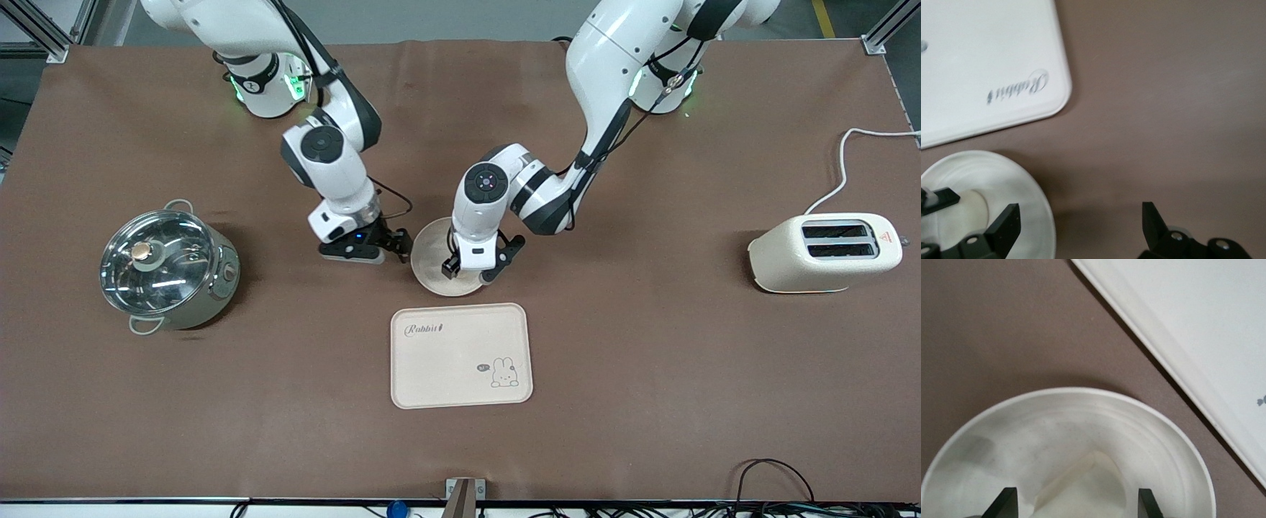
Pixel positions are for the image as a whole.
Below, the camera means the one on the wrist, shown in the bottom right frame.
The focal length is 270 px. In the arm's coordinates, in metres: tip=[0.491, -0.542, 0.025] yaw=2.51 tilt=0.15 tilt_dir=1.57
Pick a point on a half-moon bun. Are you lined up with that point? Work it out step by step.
Half-moon bun: pixel (1078, 510)
Going straight down, the gripper lands at: (1075, 487)
Error right in the image ≈ 0.001 m
Error up in the image ≈ -0.019 m
Image right, in the arm's axes = (cos(yaw), sin(yaw)) = (cos(2.51), sin(2.51)) = (-0.807, 0.590)
Image up, in the arm's axes = (-sin(yaw), cos(yaw)) = (-0.590, -0.807)
Move = error right × image right + error up × image up = 0.001 × (-0.807, 0.590) + (-0.019) × (-0.590, -0.807) = (0.010, 0.016) m
Target = tip + move = (0.491, -0.542) + (0.010, 0.016) = (0.501, -0.526) m
Distance to move = √(0.010² + 0.016²) = 0.019 m
Lined up (within 0.02 m)? 0.019 < 0.02, so yes
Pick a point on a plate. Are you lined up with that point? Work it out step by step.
Plate: pixel (961, 439)
Going straight down, the gripper lands at: (1075, 487)
Error right in the image ≈ -0.067 m
Error up in the image ≈ 0.046 m
Image right, in the arm's axes = (cos(yaw), sin(yaw)) = (cos(2.51), sin(2.51)) = (-0.807, 0.590)
Image up, in the arm's axes = (-sin(yaw), cos(yaw)) = (-0.590, -0.807)
Move = error right × image right + error up × image up = -0.067 × (-0.807, 0.590) + 0.046 × (-0.590, -0.807) = (0.027, -0.077) m
Target = tip + move = (0.491, -0.542) + (0.027, -0.077) = (0.518, -0.619) m
Distance to move = √(0.027² + (-0.077)²) = 0.082 m
Lined up (within 0.02 m)? 0.082 ≥ 0.02, so no
